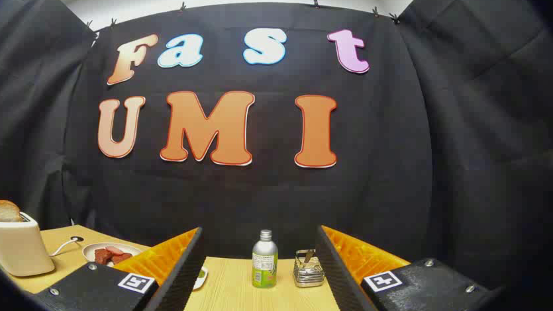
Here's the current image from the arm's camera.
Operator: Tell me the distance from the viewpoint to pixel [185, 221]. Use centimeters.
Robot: Depth: 75 centimeters.
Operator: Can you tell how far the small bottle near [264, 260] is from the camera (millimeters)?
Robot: The small bottle near [264, 260] sits about 436 millimeters away.
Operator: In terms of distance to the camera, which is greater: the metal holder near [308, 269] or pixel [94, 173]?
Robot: Pixel [94, 173] is deeper.
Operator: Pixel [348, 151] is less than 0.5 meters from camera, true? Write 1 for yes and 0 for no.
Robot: 0
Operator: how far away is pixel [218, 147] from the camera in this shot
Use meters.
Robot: The camera is 0.79 meters from pixel [218, 147].
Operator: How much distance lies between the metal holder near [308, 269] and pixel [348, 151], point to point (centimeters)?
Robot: approx 53 centimeters
